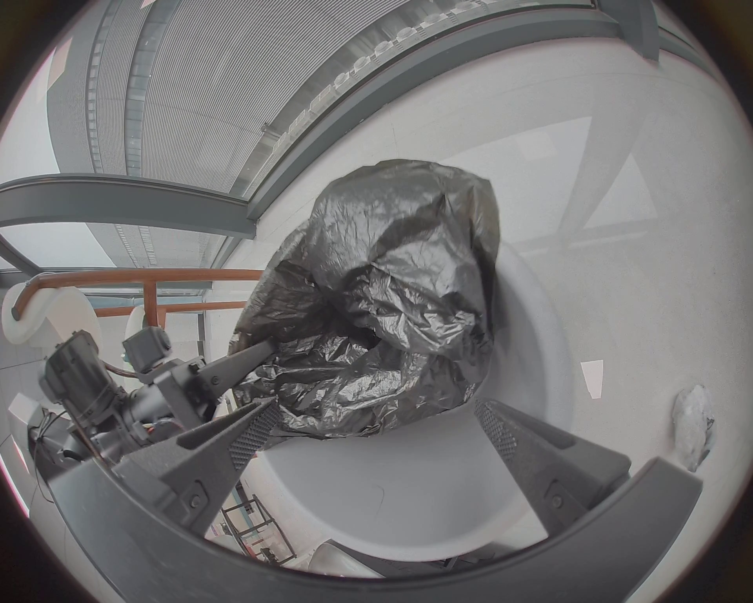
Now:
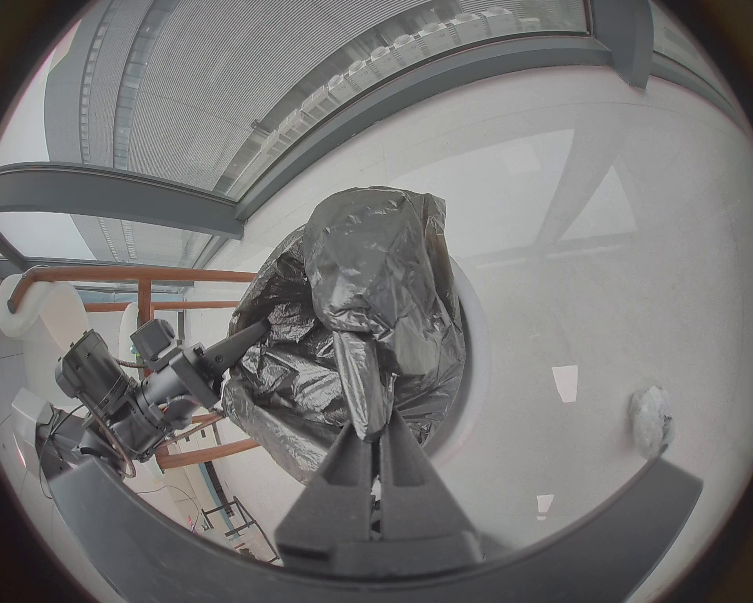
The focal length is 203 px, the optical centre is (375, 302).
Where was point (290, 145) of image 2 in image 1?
[296, 139]
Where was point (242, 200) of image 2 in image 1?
[252, 198]
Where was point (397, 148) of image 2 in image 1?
[410, 128]
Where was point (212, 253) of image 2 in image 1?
[228, 253]
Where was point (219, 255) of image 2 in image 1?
[235, 255]
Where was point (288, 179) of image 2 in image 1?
[298, 174]
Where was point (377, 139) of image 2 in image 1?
[388, 122]
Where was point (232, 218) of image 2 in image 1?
[244, 218]
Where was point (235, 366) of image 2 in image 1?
moved
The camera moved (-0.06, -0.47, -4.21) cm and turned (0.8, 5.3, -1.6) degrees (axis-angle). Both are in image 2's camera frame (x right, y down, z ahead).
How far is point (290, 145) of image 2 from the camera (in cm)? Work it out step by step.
Match in image 1: (296, 139)
Lens distortion: too large to triangulate
Estimated depth ≈ 56.3 cm
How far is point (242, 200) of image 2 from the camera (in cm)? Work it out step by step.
Match in image 1: (252, 198)
Lens distortion: too large to triangulate
Estimated depth ≈ 76.0 cm
